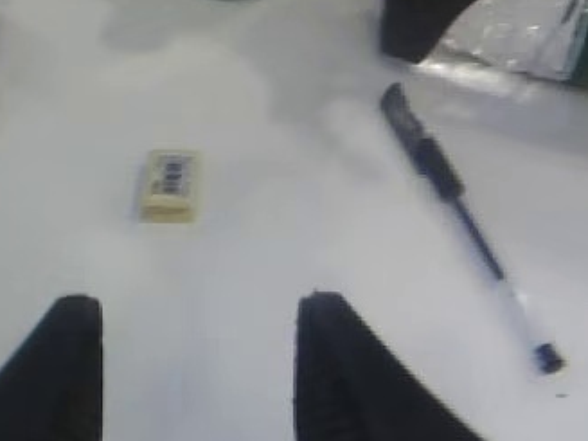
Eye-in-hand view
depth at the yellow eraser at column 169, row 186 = 0.38 m.
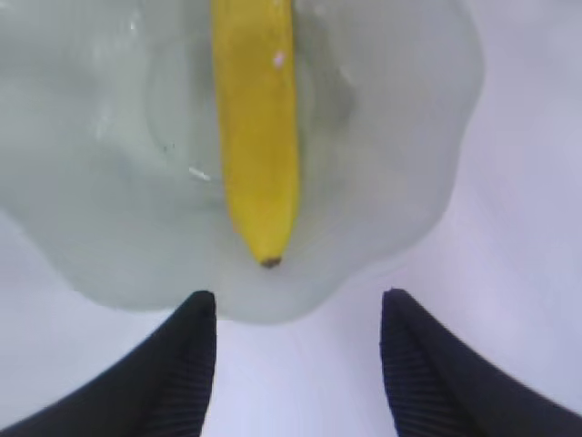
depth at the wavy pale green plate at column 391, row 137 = 0.24 m.
